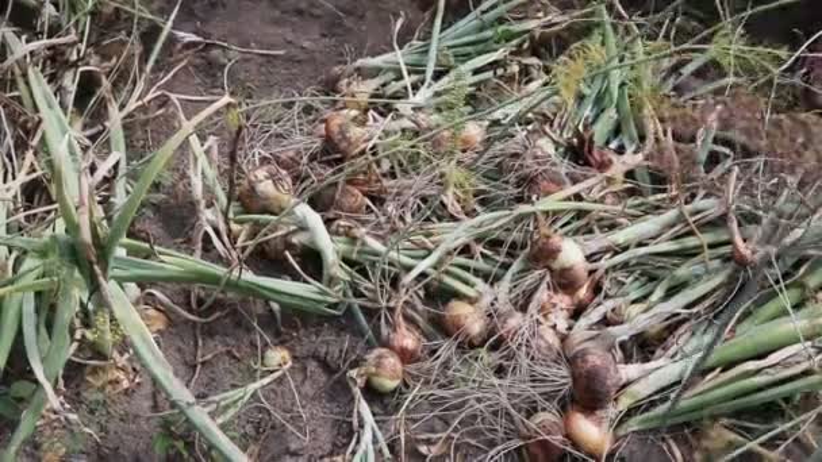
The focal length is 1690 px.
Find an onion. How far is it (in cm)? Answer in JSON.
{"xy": [594, 377], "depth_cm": 187.9}
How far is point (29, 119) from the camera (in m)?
2.062
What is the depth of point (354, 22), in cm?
234.6
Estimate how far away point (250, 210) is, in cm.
205.2
